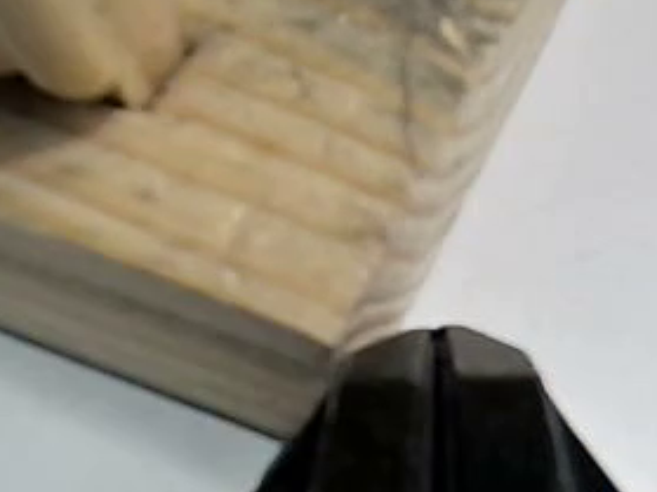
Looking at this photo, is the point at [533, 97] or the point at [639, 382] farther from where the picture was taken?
For the point at [533, 97] versus the point at [639, 382], the deeper object is the point at [533, 97].
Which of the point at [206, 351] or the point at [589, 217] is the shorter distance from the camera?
Between the point at [206, 351] and the point at [589, 217], the lens is nearest to the point at [206, 351].
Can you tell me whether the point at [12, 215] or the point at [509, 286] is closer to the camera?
Comparing the point at [12, 215] and the point at [509, 286], the smaller distance from the camera belongs to the point at [12, 215].
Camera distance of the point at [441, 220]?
The camera sees the point at [441, 220] at a depth of 109 mm.
